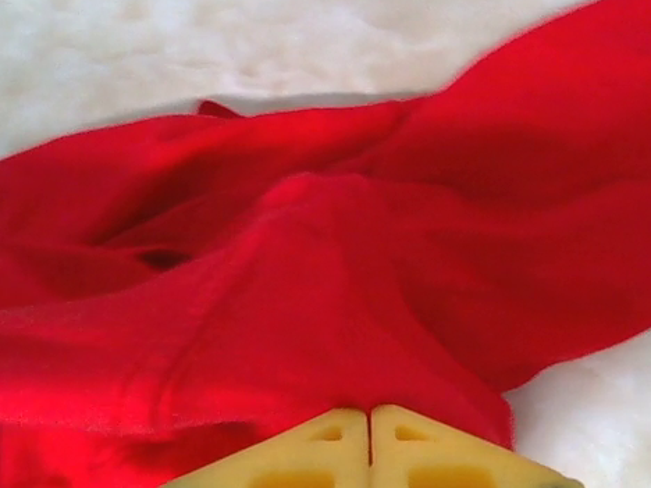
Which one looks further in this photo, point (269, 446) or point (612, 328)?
point (612, 328)

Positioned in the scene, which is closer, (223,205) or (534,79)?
(534,79)

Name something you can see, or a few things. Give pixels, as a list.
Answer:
- shirt [340,249]

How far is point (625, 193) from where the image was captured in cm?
19.0

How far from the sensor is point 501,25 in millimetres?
240

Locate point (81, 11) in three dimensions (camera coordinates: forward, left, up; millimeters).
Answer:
(350, 153, 146)

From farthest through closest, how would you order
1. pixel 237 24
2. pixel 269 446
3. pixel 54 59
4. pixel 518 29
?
pixel 54 59 → pixel 237 24 → pixel 518 29 → pixel 269 446

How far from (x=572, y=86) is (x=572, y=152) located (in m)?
0.03

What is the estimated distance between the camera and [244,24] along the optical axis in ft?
0.98

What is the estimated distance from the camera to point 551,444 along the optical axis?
19.8 centimetres

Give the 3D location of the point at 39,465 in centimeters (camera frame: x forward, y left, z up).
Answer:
(22.4, 11.1, -8.7)

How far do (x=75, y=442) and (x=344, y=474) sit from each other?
0.596ft

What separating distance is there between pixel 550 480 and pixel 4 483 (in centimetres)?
23.2

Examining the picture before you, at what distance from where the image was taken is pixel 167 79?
1.015ft

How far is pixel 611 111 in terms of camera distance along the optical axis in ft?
0.65

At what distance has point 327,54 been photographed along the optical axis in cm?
27.3

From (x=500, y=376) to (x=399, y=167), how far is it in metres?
0.09

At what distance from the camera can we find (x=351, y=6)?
0.898 feet
